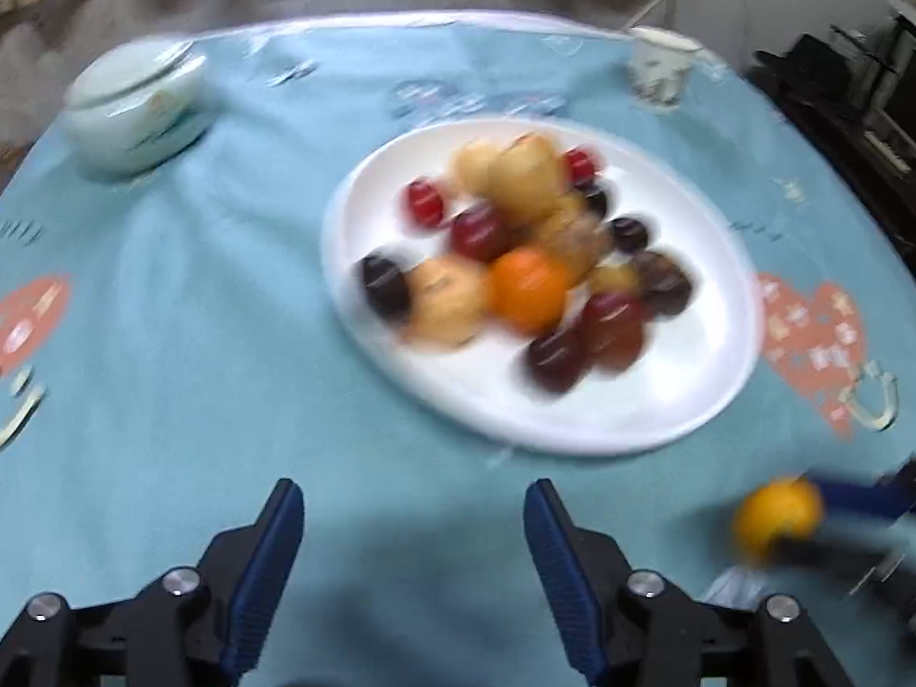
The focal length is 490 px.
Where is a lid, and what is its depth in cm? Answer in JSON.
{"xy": [130, 66], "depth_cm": 28.3}
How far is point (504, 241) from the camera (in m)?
0.246
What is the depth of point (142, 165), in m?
0.322
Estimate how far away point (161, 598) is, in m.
0.068
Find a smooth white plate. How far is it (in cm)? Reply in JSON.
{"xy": [697, 361], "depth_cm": 24.2}
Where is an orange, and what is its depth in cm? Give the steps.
Location: (529, 286)
Endpoints: (492, 264), (563, 314)
Size in pixels = sqrt((563 - 492)**2 + (314 - 264)**2) = 87 px
Actual size ~ 4.2 cm
Distance from the camera = focal length * actual size / size in pixels = 490 * 4.2 / 87 = 23.7 cm
